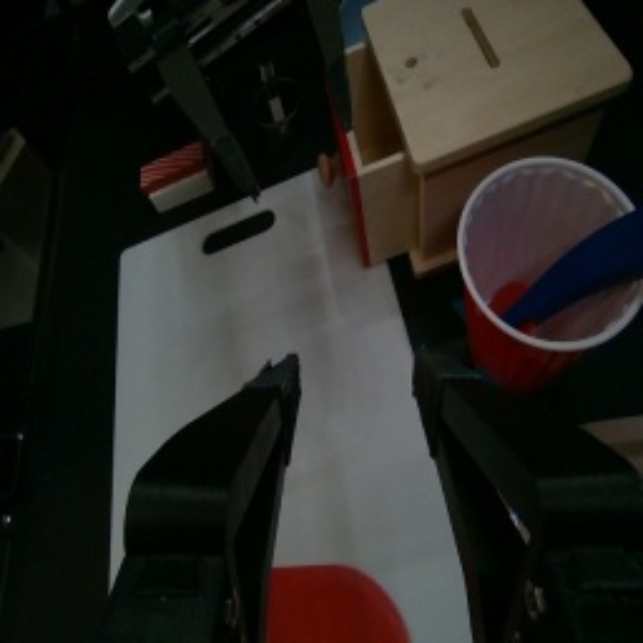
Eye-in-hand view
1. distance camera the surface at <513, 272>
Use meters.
0.294 m
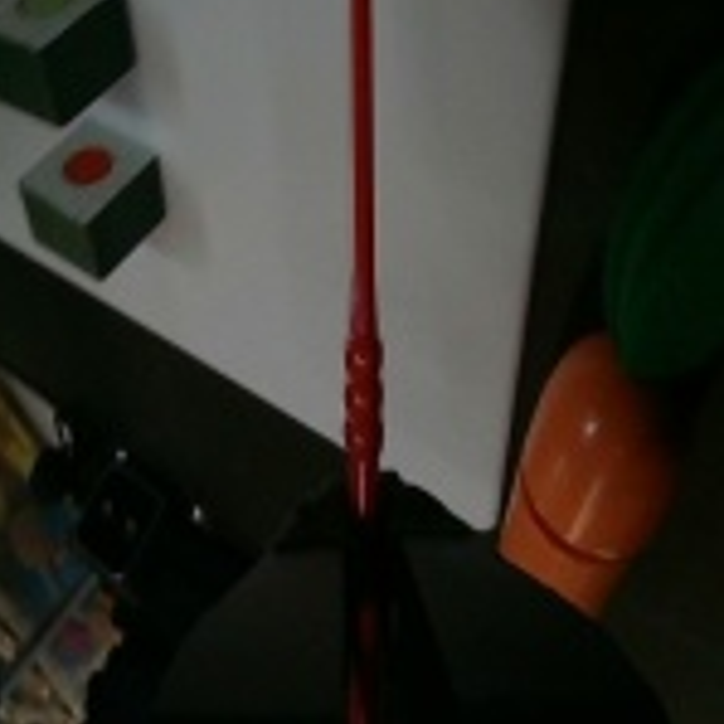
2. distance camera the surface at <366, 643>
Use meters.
0.121 m
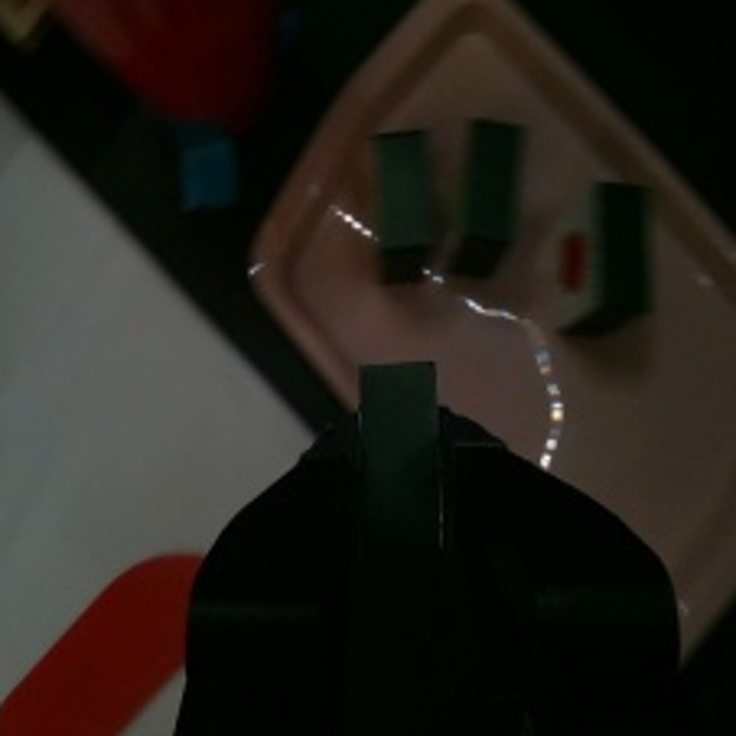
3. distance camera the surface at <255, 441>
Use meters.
0.213 m
